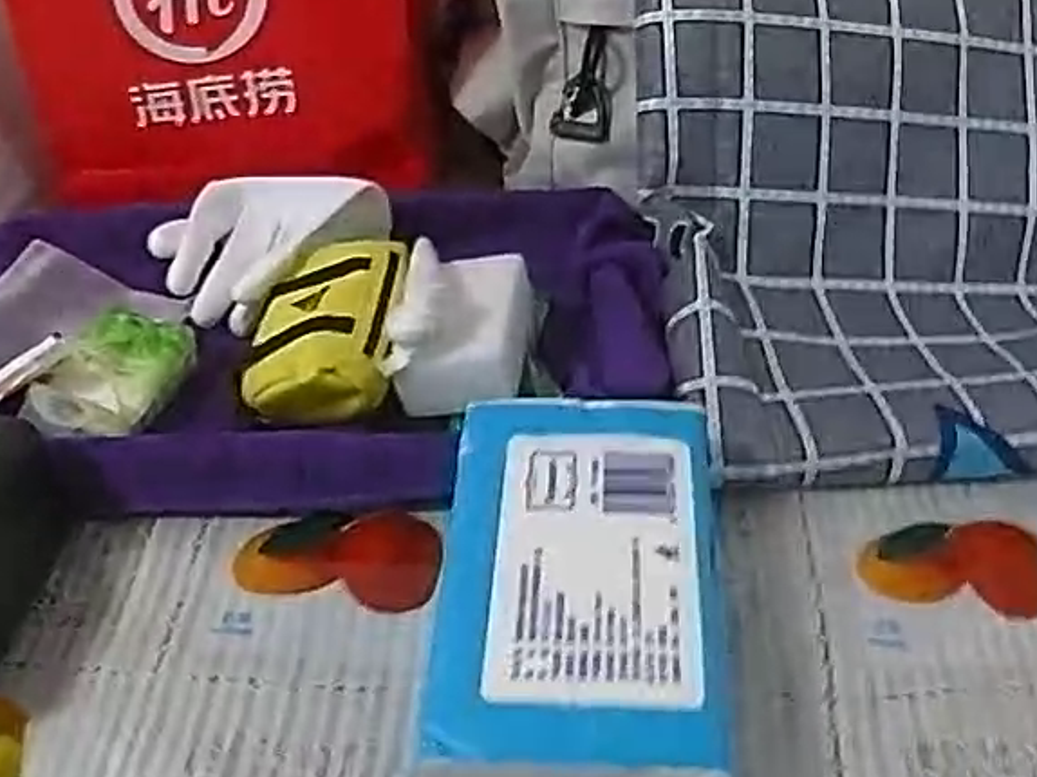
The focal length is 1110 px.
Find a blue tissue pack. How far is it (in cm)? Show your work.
Position in the image: (573, 700)
Endpoints: (432, 628), (727, 628)
Size in pixels = 727 - 432 = 295 px
Actual size ≈ 8.9 cm
Depth = focal length * actual size / size in pixels = 1110 * 8.9 / 295 = 33.5 cm
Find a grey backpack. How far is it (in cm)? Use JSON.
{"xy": [542, 24], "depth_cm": 55.4}
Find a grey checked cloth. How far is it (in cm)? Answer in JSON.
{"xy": [884, 89], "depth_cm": 48.6}
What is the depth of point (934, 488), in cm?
44.1
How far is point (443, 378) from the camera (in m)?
0.470
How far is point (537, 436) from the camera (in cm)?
39.1
